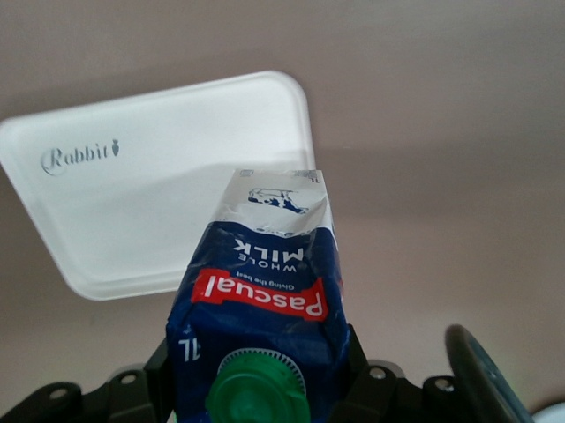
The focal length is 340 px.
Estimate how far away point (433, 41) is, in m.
0.301
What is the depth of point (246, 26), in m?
0.295
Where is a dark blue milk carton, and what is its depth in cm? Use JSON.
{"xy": [258, 332], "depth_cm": 11.3}
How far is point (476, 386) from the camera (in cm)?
10.7
